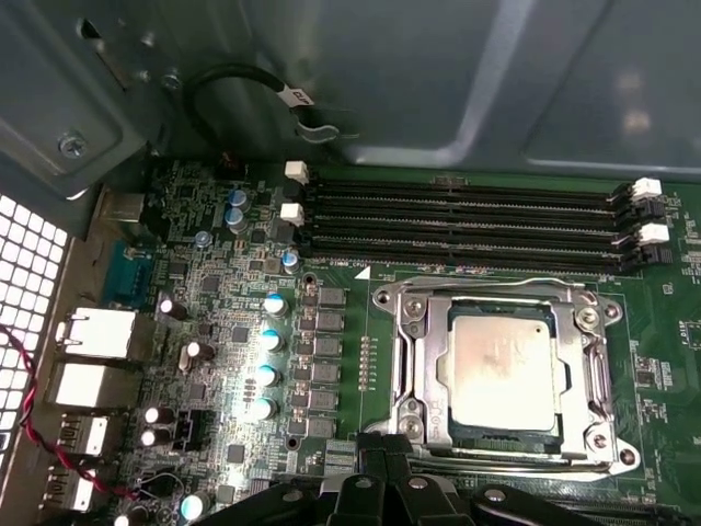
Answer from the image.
What distance separates the matt green circuit board seen at [219, 329] from the camera, in centimetres? Digits only.
18.2

What distance separates the spot at pixel [378, 70] from the camera, in centimetres? Digits only.
15.3

What distance separates the spot at pixel [323, 99] from the camera, in centimetres? Digits only.
16.9

What distance separates the shinier bare-metal cpu cover seen at [500, 378] from the camera, in centimetres? Digits only.
16.5

What distance separates the spot at pixel [673, 311] from the camera, in centimetres? Digits only.
17.8

What distance separates the spot at pixel [583, 35] from the camera, in centimetres? Digits only.
12.9

What distance is the spot at pixel [378, 143] from the camera at, in centimetres? Digits only.
19.5

